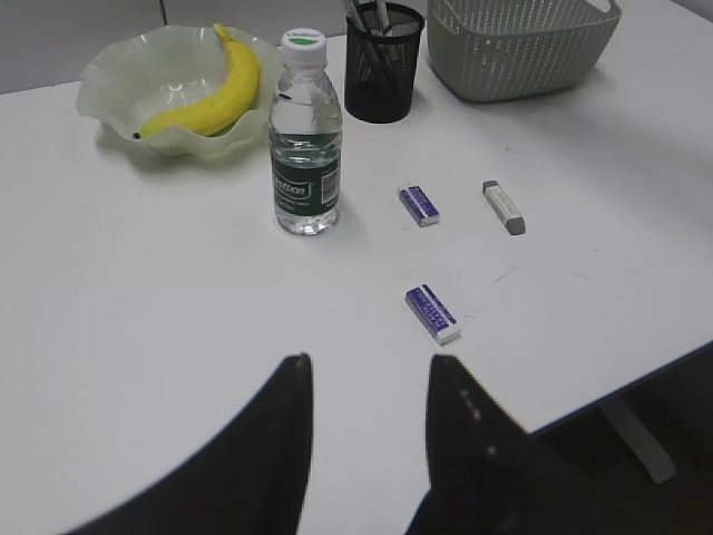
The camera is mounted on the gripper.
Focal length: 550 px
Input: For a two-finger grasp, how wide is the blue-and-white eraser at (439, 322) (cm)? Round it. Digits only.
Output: 2
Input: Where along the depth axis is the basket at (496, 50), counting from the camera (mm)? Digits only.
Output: 583
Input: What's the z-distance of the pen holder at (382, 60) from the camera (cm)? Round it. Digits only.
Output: 56
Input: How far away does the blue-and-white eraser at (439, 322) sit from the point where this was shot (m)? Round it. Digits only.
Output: 0.42
